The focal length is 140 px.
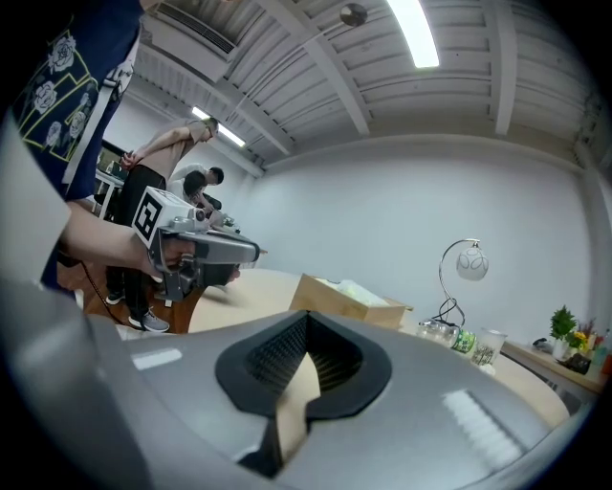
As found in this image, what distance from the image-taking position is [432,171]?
1054mm

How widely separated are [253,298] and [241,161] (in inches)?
139.19

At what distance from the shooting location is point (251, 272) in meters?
0.402

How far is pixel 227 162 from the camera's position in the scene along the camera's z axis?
9.754ft

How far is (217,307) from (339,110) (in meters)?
2.455

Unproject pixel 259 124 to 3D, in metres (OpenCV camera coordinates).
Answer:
(-0.804, -1.975, 1.980)

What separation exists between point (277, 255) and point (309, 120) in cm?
218.0

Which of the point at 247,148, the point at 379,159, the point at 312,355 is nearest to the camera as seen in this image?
the point at 312,355

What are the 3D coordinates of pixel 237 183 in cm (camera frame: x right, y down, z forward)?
(-173.7, -146.6, 325.7)

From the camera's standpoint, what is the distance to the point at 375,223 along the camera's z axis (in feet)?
4.302

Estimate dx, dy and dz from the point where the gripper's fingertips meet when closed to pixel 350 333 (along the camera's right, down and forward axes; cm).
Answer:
(3.1, -0.2, -3.6)

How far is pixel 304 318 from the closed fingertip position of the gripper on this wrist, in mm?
11

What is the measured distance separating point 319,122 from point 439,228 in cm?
219.0

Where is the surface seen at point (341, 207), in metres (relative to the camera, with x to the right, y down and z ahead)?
(0.391, -0.396, 1.591)

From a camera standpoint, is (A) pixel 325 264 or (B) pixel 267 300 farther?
(A) pixel 325 264

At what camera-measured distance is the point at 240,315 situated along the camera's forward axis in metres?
0.157

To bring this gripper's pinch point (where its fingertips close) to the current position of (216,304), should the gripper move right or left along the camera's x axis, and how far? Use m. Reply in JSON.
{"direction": "left", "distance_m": 0.104}

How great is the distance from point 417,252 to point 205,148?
4.252 meters

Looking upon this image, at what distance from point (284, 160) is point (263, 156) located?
92.2 centimetres

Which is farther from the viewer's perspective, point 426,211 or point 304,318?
point 426,211

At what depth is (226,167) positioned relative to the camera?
2.991 metres

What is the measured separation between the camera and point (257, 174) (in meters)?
3.182

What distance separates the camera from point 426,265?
0.969 m

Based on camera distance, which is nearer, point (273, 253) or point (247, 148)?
point (273, 253)

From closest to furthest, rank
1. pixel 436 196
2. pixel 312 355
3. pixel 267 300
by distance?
pixel 312 355 → pixel 267 300 → pixel 436 196

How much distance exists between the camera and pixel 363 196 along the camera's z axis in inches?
57.34

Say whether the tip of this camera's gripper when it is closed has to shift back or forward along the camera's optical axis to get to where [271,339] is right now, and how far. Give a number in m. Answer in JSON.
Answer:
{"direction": "back", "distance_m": 0.043}
